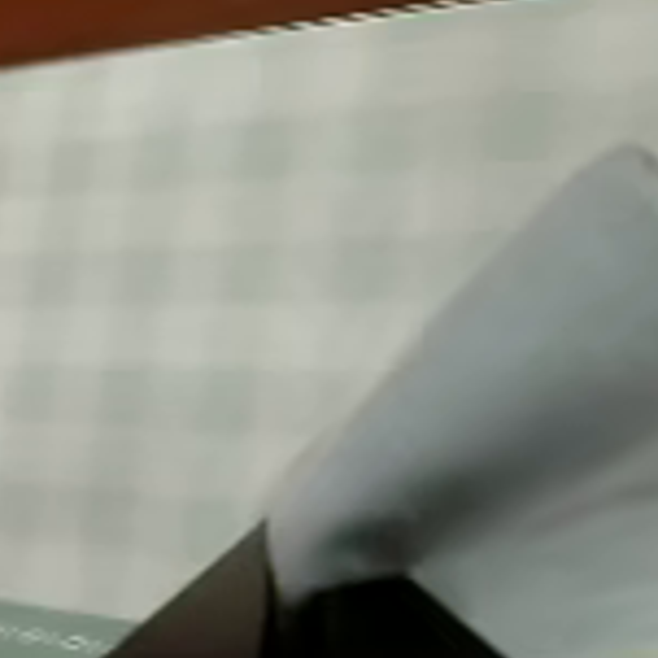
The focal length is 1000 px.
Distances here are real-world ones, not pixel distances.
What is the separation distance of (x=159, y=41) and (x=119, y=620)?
1.282 feet

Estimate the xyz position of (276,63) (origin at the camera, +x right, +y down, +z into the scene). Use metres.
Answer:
(-0.033, -0.169, 0.638)

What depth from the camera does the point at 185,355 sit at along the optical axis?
628mm

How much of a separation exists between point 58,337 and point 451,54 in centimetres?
31.7

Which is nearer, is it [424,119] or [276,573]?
[276,573]

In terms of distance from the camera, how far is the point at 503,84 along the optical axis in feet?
1.86

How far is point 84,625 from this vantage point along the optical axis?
624 mm

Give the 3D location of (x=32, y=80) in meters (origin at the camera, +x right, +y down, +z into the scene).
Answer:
(-0.218, -0.183, 0.731)

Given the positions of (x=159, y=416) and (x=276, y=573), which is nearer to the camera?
(x=276, y=573)

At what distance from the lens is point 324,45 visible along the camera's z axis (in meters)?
0.62

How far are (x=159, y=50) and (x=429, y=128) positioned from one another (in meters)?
0.21

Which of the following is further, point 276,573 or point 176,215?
point 176,215

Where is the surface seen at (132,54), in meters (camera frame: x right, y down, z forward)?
(-0.136, -0.190, 0.692)

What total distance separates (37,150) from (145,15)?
0.12m

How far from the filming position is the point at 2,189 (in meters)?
0.72

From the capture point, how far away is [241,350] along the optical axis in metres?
0.61

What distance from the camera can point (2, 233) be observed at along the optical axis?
0.72m

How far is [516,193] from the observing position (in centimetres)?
55.0

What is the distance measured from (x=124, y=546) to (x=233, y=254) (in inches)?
7.75

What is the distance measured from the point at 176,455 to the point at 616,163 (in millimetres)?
309

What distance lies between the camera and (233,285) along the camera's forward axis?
619 millimetres
